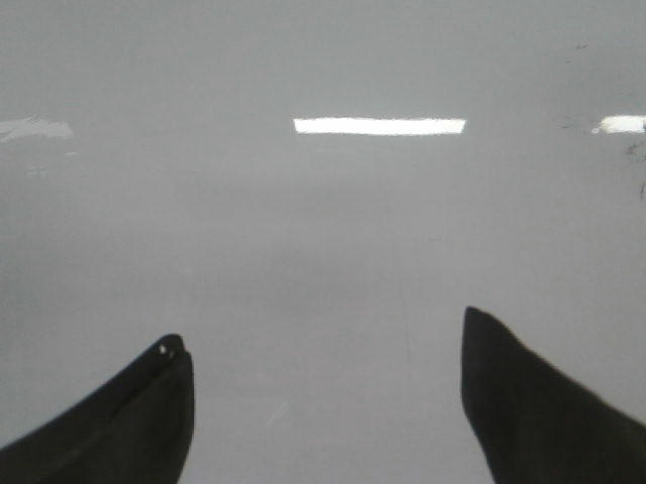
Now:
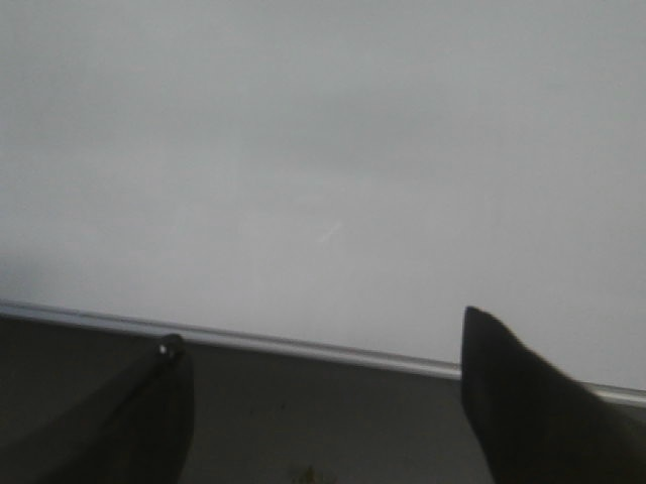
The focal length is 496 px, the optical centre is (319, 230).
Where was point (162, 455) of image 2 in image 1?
on the gripper
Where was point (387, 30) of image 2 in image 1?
[292, 212]
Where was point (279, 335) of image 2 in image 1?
out of view
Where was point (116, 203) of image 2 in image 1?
[51, 379]
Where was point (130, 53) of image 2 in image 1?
[80, 241]
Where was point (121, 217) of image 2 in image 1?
[55, 393]
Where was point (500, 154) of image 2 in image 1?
[395, 303]
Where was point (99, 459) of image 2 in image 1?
on the gripper
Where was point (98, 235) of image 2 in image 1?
[29, 415]
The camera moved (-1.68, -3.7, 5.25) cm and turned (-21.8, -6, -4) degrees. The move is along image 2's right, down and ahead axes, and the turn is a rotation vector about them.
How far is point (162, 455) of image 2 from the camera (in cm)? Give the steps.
Match in image 1: it moves with the camera, so can't triangulate
Estimated depth ≈ 9.6 cm
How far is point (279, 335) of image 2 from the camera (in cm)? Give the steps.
Match in image 1: out of view, so can't triangulate
Estimated depth ≈ 45.9 cm
